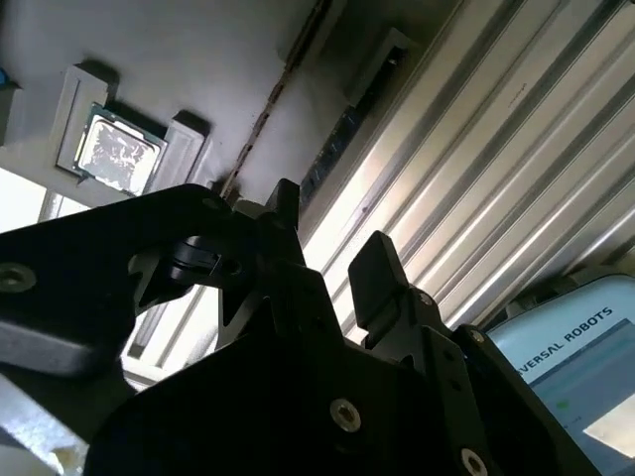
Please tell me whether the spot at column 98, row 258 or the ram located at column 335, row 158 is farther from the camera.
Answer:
The ram located at column 335, row 158.
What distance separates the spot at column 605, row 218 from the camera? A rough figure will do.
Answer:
24 cm.
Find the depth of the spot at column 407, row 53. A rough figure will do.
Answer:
17 cm.
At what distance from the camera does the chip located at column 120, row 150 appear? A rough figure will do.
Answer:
19 cm.
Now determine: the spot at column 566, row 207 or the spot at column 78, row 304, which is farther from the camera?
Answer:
The spot at column 566, row 207.
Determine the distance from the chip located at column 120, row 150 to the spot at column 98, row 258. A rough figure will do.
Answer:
14 cm.
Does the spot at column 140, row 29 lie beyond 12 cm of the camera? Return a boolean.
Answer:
True
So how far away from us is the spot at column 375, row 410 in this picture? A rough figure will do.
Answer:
7 cm.
